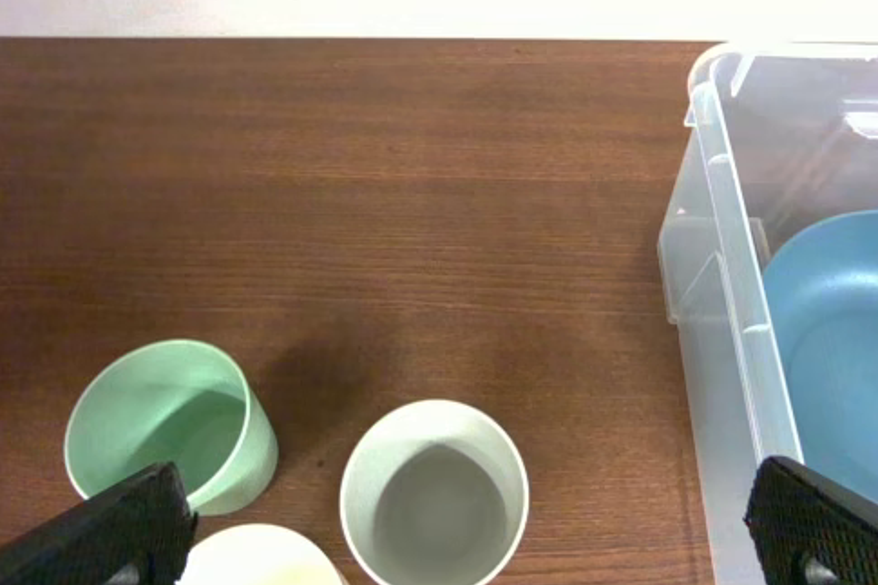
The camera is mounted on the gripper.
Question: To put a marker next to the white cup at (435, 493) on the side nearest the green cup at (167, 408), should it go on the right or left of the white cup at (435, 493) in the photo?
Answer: Left.

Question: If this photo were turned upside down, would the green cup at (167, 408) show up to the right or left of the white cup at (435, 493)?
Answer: Right.

